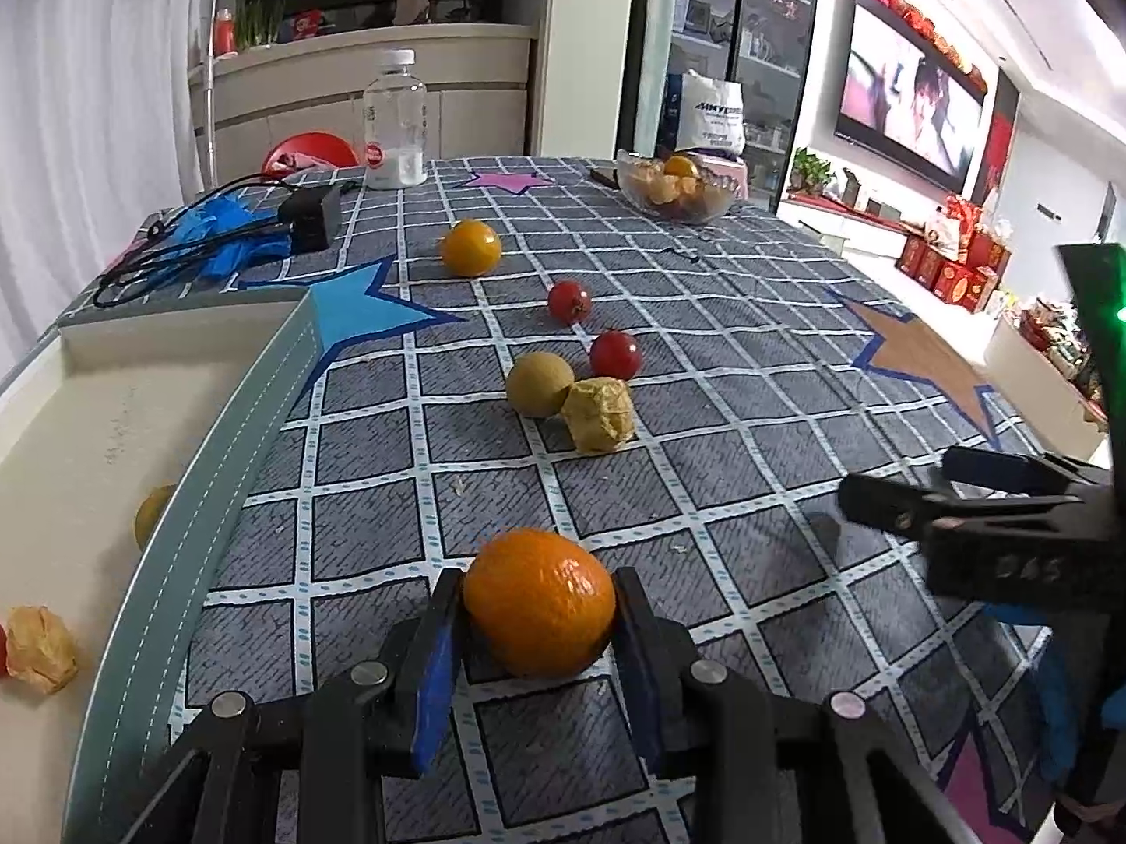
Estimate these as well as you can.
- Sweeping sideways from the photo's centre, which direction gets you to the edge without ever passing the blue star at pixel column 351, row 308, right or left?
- Right.
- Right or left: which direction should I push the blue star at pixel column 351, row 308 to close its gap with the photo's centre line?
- Right.
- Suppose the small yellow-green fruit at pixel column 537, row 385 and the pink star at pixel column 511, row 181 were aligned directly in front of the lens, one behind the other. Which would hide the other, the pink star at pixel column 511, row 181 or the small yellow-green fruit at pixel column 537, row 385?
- The small yellow-green fruit.
